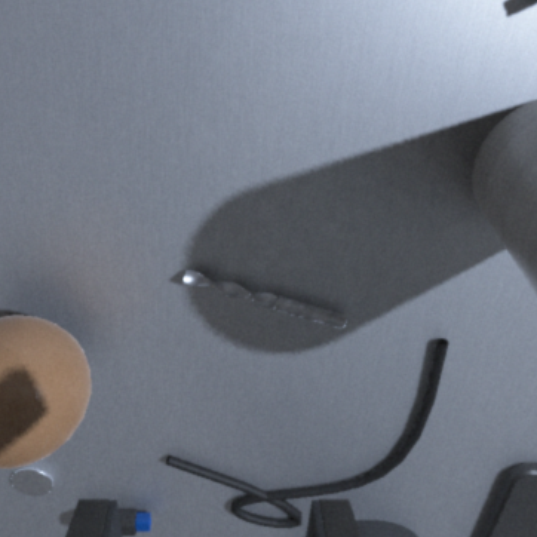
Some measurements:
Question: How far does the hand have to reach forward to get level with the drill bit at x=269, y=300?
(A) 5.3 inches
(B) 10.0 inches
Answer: A

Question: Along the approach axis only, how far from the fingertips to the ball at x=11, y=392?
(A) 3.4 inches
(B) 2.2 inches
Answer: A

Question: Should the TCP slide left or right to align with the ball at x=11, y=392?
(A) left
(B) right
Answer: A

